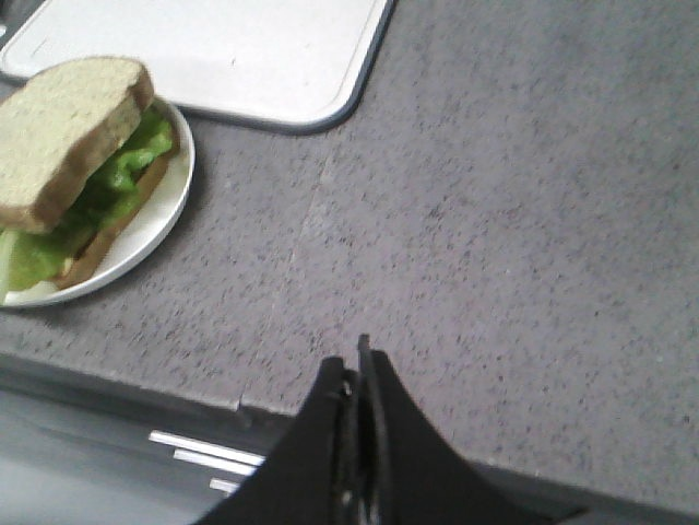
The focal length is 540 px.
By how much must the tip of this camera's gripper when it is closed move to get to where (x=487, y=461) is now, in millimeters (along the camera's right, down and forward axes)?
(69, 75, 158)

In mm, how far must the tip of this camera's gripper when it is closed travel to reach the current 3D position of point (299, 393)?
188

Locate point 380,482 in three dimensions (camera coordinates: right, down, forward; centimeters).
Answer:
(0.4, 3.0, 6.9)

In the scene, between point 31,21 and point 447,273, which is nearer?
point 447,273

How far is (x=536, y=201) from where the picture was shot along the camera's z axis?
0.358 metres

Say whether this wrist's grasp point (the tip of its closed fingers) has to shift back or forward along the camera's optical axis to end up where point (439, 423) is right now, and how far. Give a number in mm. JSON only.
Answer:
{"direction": "forward", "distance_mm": 168}

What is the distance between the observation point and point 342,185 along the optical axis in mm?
372

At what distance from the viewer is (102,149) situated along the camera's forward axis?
0.313 metres

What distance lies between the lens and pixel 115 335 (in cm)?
31.9

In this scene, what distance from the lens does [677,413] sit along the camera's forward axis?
0.282 metres

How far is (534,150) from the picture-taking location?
1.253 feet

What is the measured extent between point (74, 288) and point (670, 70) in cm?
44.9

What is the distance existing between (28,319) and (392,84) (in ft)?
0.987

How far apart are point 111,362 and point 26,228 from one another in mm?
87

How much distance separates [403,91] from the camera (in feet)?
1.376

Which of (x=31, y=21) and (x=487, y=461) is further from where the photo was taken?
(x=31, y=21)

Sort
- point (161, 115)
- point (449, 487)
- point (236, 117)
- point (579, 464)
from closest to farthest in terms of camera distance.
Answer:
point (449, 487), point (579, 464), point (161, 115), point (236, 117)

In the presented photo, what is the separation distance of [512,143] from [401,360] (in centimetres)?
18.3

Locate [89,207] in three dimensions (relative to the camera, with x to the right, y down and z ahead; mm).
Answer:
(-159, -26, 335)

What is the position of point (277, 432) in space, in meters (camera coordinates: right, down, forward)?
(-0.039, 0.105, 0.310)

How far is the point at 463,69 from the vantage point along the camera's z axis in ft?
1.409

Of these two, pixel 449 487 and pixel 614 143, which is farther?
pixel 614 143

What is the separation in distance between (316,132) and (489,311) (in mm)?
181

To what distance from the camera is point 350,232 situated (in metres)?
0.351

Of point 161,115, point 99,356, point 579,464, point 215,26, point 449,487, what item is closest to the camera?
point 449,487

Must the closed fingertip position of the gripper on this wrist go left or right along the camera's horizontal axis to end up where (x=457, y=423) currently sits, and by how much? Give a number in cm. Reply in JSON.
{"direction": "right", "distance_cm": 5.5}

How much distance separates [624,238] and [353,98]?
21.0 cm
